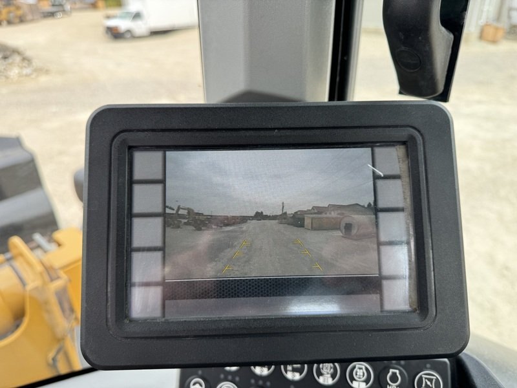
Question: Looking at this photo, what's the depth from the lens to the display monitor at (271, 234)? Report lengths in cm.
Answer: That's 36.1 cm.

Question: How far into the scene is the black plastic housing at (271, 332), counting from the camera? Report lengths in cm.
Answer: Approximately 35.6 cm.

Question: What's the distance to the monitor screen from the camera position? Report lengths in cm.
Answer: Somewhere near 36.1 cm.

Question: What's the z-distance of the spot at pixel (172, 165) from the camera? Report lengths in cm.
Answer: Approximately 36.0 cm.

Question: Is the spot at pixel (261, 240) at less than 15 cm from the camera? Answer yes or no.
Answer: No

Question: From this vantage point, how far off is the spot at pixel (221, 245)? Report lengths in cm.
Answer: Around 36.0 cm.

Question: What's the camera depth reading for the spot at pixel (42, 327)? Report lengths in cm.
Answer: 44.9 cm.

